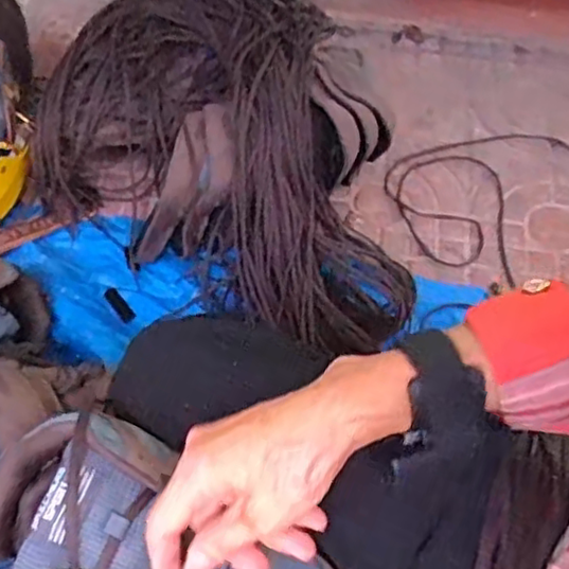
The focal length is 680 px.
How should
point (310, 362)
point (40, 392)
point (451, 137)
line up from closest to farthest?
point (40, 392), point (310, 362), point (451, 137)

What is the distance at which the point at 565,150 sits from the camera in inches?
43.24

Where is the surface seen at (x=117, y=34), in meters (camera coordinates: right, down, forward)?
(-0.224, -0.334, 0.900)

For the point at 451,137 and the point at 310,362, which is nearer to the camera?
the point at 310,362

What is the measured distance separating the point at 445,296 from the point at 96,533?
25.08 inches

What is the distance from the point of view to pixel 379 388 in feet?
1.07

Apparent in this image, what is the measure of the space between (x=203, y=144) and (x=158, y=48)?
17.5cm

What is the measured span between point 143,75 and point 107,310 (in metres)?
0.32

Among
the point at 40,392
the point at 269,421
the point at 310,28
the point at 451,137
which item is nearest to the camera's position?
the point at 269,421

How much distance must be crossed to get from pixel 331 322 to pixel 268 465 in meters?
0.52

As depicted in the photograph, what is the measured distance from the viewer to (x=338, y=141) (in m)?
0.86

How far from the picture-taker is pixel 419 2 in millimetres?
1208

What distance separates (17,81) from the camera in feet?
2.91

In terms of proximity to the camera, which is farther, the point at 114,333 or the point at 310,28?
the point at 310,28

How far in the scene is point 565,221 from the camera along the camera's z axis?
3.340 ft

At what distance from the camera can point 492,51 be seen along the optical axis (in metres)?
1.18

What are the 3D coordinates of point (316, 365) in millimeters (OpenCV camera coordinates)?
(38, 97, 828)

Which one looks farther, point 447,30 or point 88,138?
point 447,30

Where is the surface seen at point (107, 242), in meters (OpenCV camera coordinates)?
(-0.250, -0.060, 0.947)

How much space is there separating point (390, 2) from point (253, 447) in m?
1.06

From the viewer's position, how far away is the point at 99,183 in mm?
967

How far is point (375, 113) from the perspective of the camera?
0.88 m

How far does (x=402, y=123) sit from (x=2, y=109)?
1.968 ft
